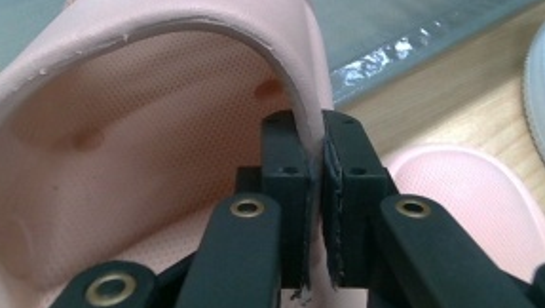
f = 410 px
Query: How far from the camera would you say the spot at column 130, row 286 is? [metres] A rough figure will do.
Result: Roughly 0.06 metres from the viewpoint.
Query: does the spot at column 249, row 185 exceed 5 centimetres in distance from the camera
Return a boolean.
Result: true
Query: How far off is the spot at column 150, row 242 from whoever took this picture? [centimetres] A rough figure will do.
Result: Estimated at 17 centimetres.
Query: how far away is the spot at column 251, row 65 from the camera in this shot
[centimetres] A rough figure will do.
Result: Maybe 16 centimetres.
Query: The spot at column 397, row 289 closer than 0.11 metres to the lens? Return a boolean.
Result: true
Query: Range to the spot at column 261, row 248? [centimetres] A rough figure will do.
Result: It's about 7 centimetres away.
